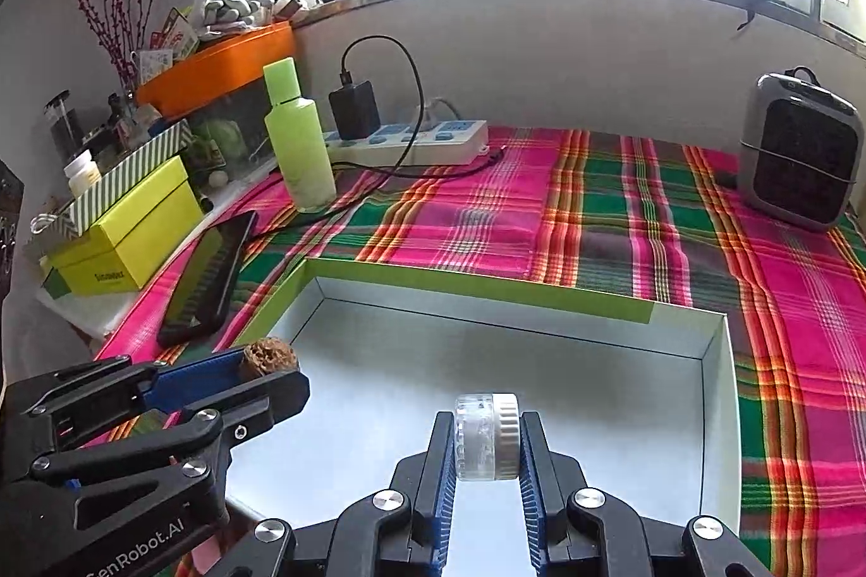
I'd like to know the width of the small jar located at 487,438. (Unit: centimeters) 2cm
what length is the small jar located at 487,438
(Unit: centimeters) 3cm
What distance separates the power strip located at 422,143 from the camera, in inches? 14in
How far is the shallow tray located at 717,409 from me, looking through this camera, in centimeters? 15cm
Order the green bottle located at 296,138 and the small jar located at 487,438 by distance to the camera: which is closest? the small jar
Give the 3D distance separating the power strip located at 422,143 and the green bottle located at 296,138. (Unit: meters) 0.13m
